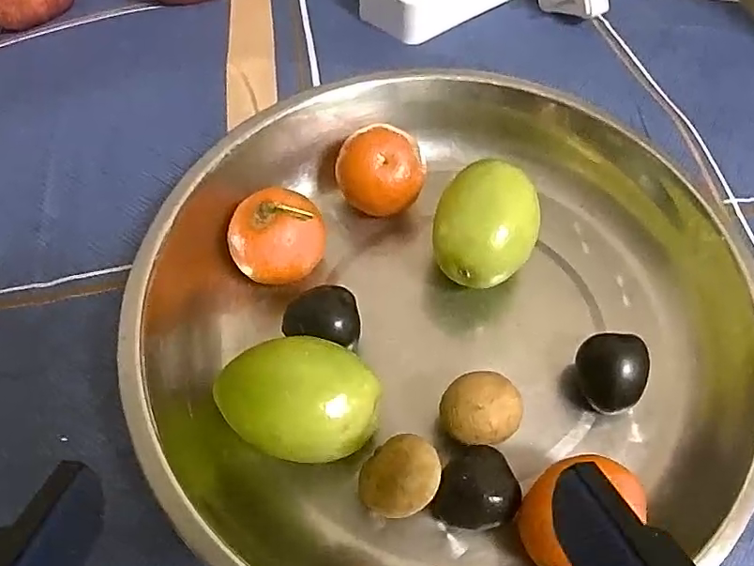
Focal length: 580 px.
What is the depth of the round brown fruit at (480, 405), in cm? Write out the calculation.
True size ~ 2.3 cm
Edge pixels: (479, 444), (482, 370)
Size in the image = sqrt((482 - 479)**2 + (444 - 370)**2) = 74 px
Distance = focal length * true size / size in the image = 580 * 2.3 / 74 = 18.0 cm
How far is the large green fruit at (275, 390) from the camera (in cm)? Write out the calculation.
True size ~ 5.1 cm
Edge pixels: (221, 371), (375, 425)
Size in the image = sqrt((375 - 221)**2 + (425 - 371)**2) = 163 px
Distance = focal length * true size / size in the image = 580 * 5.1 / 163 = 18.1 cm
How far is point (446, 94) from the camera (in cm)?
24.1
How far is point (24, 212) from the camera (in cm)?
25.3
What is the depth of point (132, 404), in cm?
16.7
